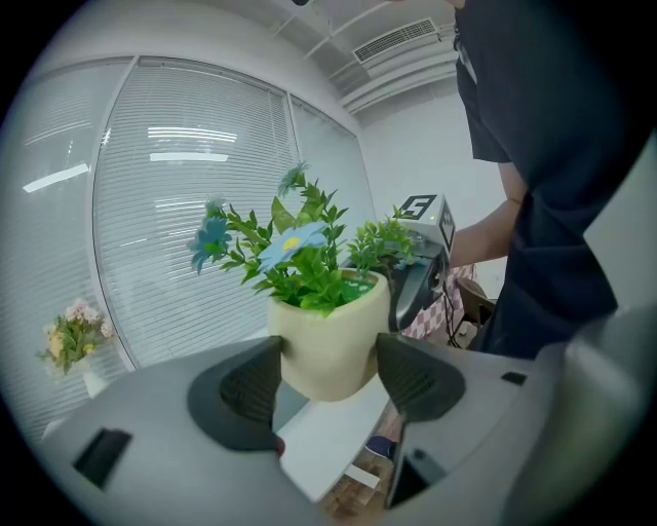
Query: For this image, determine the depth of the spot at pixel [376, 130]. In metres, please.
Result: roughly 1.47 metres
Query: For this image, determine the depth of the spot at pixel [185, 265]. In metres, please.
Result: roughly 0.43 metres
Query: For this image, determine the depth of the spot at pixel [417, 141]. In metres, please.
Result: roughly 1.26 metres
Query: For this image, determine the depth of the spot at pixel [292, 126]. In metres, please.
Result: roughly 0.81 metres
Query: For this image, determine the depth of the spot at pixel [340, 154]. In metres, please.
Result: roughly 1.23 metres
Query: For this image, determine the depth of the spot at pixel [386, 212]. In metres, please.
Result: roughly 1.62 metres
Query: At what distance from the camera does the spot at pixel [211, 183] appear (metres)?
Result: roughly 0.50 metres
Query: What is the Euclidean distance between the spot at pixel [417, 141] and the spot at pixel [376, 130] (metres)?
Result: roughly 0.52 metres
